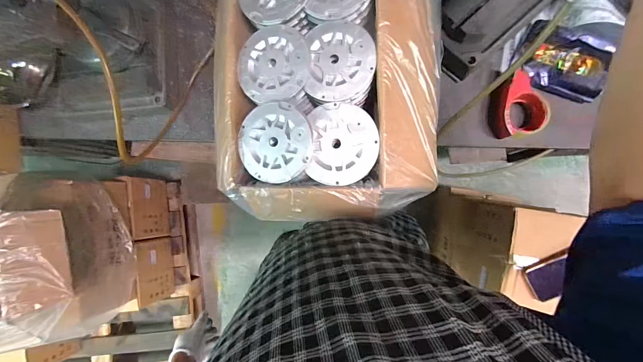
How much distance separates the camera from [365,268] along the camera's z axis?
0.307m

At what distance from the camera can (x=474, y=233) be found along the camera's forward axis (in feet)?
2.745

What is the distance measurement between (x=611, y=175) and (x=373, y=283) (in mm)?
263

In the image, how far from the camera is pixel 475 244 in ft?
2.735

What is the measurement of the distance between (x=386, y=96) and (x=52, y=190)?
3.219ft

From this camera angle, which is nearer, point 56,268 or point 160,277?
point 56,268

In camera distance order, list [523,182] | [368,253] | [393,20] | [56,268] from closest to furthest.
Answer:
1. [368,253]
2. [393,20]
3. [56,268]
4. [523,182]

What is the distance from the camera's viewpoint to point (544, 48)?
0.635 metres

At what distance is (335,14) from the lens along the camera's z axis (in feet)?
1.688

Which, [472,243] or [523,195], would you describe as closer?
[472,243]

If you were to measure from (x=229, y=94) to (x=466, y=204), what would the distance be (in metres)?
0.698

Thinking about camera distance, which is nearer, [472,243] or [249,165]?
[249,165]

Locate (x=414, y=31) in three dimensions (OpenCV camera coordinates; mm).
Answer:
(158, -253, 510)

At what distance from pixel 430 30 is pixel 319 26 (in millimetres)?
189

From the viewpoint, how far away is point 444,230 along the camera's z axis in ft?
3.440

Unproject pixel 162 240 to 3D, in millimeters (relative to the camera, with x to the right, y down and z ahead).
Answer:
(-671, 250, 1272)

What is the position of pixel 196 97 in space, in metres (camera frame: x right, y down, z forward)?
(-0.318, -0.212, 0.767)

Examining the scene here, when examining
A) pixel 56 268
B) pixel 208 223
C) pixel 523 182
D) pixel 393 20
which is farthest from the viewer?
pixel 208 223

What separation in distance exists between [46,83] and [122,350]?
1.240 m

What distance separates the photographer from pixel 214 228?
4.952ft

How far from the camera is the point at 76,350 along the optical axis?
132.1 centimetres

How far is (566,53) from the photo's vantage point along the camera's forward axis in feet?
2.040

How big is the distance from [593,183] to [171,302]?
1463 mm
